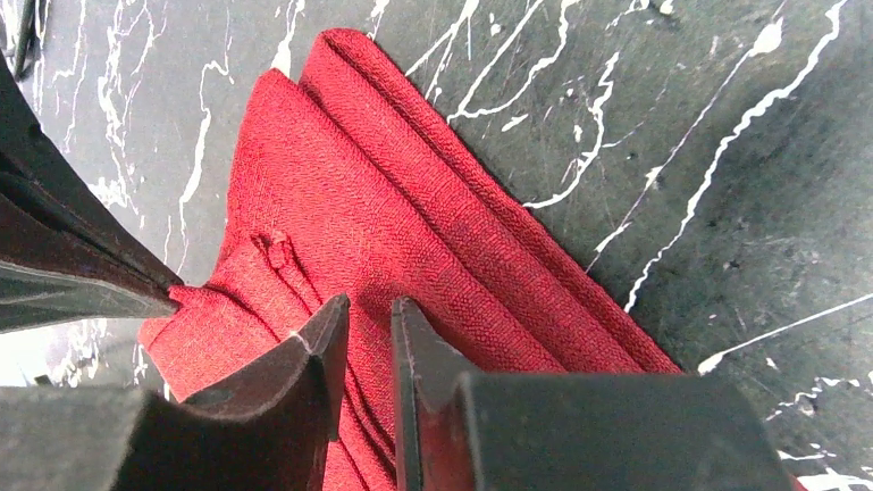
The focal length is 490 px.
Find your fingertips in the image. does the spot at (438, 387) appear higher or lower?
lower
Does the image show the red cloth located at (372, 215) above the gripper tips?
yes
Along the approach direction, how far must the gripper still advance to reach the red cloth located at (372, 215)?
0.8 in
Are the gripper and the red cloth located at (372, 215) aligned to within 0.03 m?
yes
